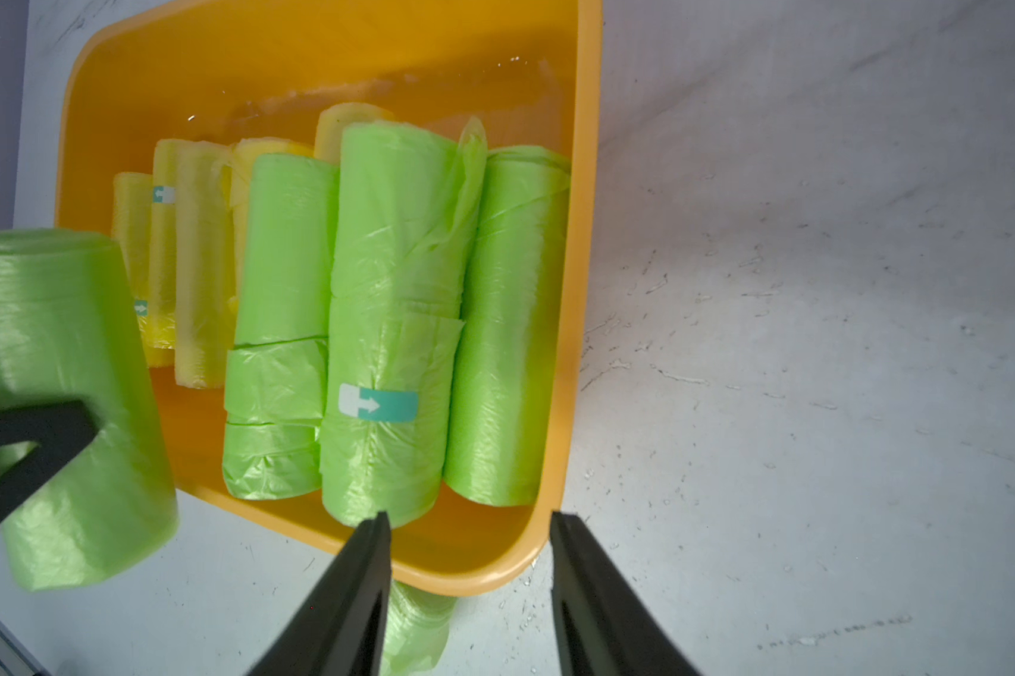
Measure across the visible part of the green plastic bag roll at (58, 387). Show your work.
Actual size ≈ 13.5 cm
Opposite edges: (22, 230), (102, 579)
Apparent size = √((102 − 22)² + (579 − 230)²) = 358 px
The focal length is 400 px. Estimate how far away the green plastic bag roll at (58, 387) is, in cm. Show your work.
Depth = focal length × actual size / apparent size = 400 × 13.5 / 358 = 15.1 cm
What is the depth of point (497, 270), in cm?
15.1
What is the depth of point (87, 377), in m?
0.164
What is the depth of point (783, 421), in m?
0.169
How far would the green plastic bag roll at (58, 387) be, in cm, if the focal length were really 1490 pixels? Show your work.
Depth = focal length × actual size / apparent size = 1490 × 13.5 / 358 = 56.2 cm
